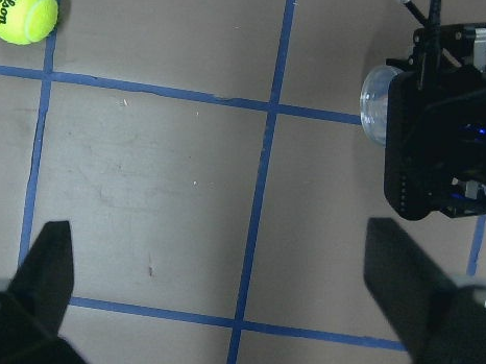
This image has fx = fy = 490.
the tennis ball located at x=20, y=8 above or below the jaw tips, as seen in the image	Above.
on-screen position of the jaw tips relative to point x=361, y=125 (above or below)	Below.
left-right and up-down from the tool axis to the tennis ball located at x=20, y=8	Left: 6.4 inches / up: 2.8 inches.
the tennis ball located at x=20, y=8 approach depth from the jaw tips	11.6 inches.
